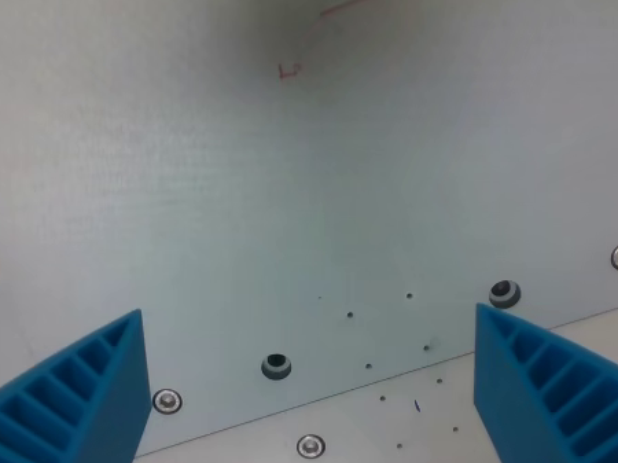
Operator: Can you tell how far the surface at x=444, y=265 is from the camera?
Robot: Approx. 38.9 cm.
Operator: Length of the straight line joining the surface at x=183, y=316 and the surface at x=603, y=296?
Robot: Approx. 19.9 cm.
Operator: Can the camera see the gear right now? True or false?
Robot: False.
